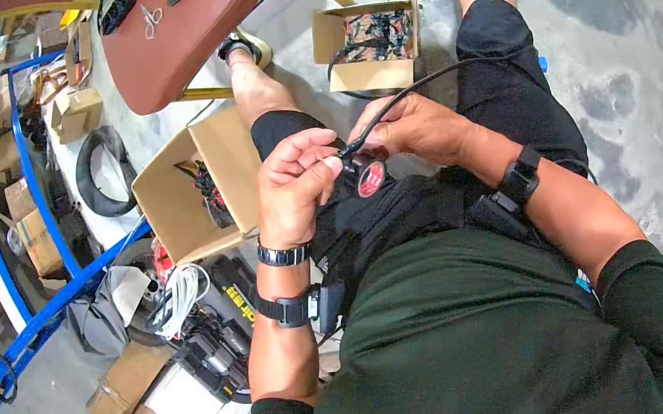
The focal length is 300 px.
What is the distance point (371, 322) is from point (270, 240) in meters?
0.132

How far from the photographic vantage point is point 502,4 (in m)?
0.329

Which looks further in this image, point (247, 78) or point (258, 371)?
point (247, 78)

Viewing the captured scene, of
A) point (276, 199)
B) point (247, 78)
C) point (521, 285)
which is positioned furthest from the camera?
point (247, 78)

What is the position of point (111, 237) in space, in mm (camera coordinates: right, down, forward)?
(-1135, 129, 1187)

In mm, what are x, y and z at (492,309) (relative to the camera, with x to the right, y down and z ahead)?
(134, 87, 211)

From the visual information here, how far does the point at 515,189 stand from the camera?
26.3cm

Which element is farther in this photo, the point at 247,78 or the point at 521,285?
the point at 247,78

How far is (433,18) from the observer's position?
23.59 inches

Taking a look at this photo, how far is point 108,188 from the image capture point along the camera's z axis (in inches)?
48.82

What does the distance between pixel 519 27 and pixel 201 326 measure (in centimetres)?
122.3

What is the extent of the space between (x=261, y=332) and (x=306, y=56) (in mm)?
737

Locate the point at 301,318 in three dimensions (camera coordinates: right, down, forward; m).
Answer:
(-0.037, 0.128, 0.324)

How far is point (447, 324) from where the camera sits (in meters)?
0.216

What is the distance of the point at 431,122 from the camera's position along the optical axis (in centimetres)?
28.2

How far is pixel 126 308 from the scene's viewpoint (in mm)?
1117

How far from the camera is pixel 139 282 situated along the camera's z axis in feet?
3.960

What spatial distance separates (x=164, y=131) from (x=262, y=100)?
0.770 metres

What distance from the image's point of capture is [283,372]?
30.7cm

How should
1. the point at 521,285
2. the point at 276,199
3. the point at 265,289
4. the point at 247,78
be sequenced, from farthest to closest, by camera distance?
the point at 247,78
the point at 265,289
the point at 276,199
the point at 521,285

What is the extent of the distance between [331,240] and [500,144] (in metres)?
0.295

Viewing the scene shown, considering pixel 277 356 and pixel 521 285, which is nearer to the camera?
pixel 521 285

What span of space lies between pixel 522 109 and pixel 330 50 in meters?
0.476
